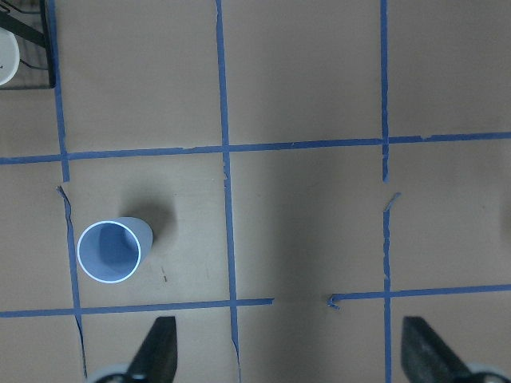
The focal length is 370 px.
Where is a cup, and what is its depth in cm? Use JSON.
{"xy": [114, 245], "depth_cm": 54.9}
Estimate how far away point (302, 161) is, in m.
0.559
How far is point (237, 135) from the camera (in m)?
0.554
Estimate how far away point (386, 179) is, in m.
0.564
